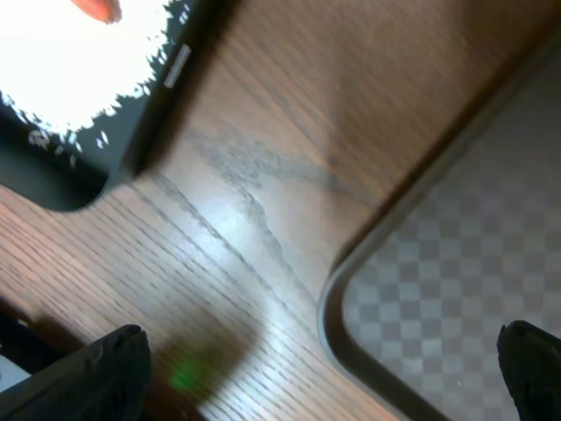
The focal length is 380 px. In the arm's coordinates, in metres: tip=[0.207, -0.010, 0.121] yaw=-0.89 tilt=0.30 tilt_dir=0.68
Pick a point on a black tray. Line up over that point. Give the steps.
Black tray: at (62, 181)
Where the gripper would land: (319, 233)
Error right in the picture ≈ -0.146 m
Error up in the picture ≈ 0.029 m
Picture right, in the arm's axes = (cos(yaw), sin(yaw)) = (cos(-0.89), sin(-0.89)) = (0.629, -0.777)
Picture up, in the arm's axes = (-sin(yaw), cos(yaw)) = (0.777, 0.629)
Move = error right · picture right + error up · picture up = -0.146 · (0.629, -0.777) + 0.029 · (0.777, 0.629) = (-0.069, 0.132) m
Target = tip + move = (0.207, -0.010) + (-0.069, 0.132) = (0.138, 0.122) m
Length of the move = √((-0.069)² + 0.132²) = 0.149 m
Already lined up (within 0.02 m)? 0.149 ≥ 0.02, so no
